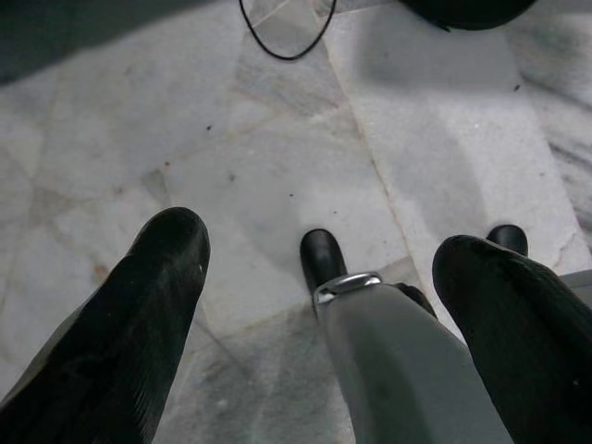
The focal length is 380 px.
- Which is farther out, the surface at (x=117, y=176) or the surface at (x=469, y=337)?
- the surface at (x=117, y=176)
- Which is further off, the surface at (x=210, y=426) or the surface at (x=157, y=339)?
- The surface at (x=210, y=426), it's more distant.
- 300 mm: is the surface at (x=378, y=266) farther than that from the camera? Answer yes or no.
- Yes
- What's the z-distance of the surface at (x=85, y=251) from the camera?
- Roughly 653 mm.
